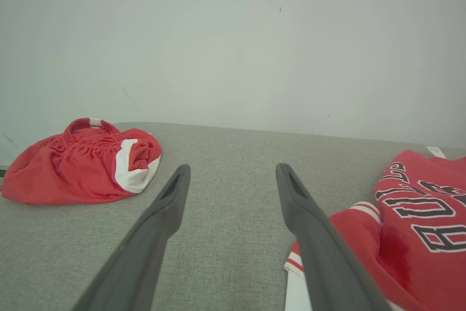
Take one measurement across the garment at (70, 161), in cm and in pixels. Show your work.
Physical size ≈ 19.9 cm
Edges: (13, 163), (160, 158)
Size in pixels = √((160 - 13)² + (163 - 158)²) = 147 px
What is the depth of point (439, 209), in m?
0.195
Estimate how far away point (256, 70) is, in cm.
54.2
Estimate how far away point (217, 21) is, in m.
0.493
